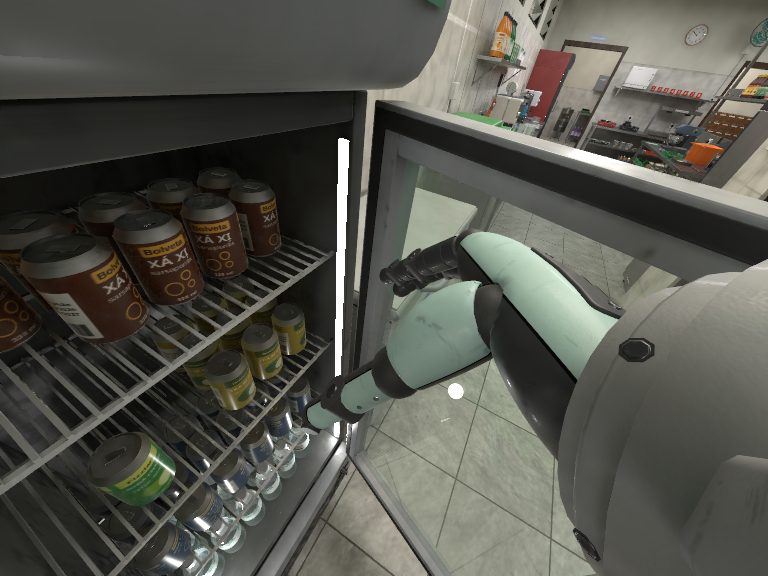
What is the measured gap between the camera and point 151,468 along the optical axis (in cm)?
38.4

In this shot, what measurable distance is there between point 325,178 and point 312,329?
0.41m

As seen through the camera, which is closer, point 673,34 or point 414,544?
point 414,544

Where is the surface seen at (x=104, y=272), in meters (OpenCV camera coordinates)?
(-0.283, -0.016, 0.279)

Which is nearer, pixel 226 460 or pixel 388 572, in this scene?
pixel 226 460

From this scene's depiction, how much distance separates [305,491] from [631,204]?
3.703 ft

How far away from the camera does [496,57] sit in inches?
90.43

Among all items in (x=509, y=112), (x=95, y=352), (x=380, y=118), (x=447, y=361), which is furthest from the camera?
(x=509, y=112)

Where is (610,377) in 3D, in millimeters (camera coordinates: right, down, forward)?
(32, 13, 40)

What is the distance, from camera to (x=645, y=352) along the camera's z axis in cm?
3.8

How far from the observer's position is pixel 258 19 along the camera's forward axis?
5.65 inches

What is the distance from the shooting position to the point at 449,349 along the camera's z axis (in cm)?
7.7

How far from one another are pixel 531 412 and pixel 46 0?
0.19m

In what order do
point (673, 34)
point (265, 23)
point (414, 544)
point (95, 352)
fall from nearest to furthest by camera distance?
point (265, 23)
point (95, 352)
point (414, 544)
point (673, 34)

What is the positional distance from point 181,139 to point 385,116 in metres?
0.22

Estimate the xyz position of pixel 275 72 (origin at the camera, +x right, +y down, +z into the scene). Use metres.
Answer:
(-0.071, -0.140, 0.180)

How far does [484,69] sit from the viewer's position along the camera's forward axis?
8.950ft

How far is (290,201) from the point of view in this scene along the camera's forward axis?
1.686 ft

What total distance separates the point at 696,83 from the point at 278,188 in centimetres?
904.0

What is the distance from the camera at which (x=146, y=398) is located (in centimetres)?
84.2

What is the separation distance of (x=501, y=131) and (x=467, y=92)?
2888 millimetres

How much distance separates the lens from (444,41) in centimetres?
174.0

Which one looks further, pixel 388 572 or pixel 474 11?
pixel 474 11
